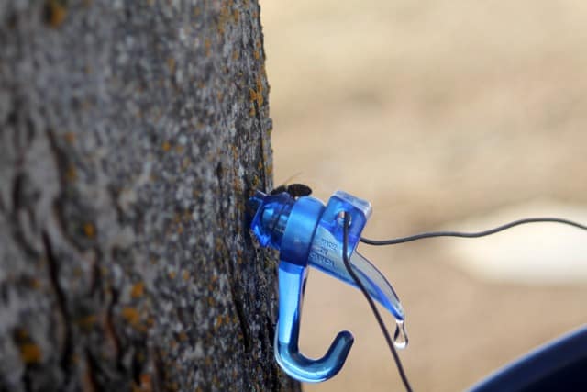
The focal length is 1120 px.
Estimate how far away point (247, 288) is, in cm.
38.0
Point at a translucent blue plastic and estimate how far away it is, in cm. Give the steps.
Location: (323, 253)
Edge pixels: (308, 196), (323, 380)
Span in the image = sqrt((323 - 308)^2 + (380 - 196)^2) = 185 px
True span ≈ 6.0 cm
Distance = focal length * true span / span in the image = 1120 * 6.0 / 185 = 36.3 cm
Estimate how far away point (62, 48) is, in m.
0.305
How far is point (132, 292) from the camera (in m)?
0.331
